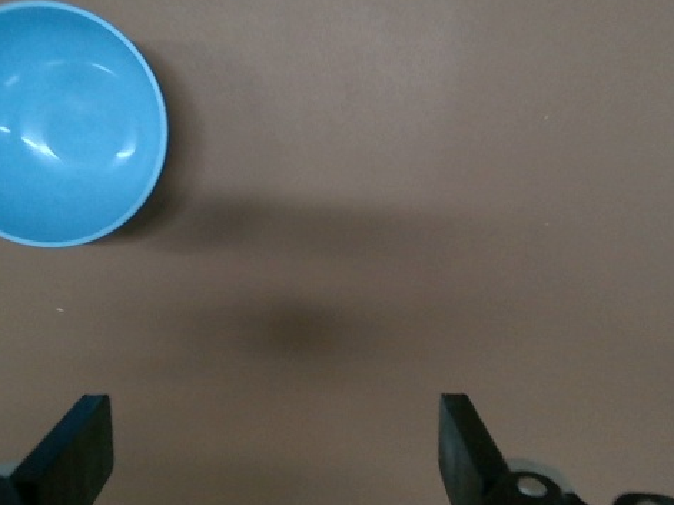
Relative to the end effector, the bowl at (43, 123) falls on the left.
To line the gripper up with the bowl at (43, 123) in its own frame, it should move 0.155 metres to the left and 0.091 metres up.
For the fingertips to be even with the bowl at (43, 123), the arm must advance 0.184 metres.
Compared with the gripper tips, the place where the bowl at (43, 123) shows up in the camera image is higher.
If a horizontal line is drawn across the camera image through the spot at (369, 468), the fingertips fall above it.
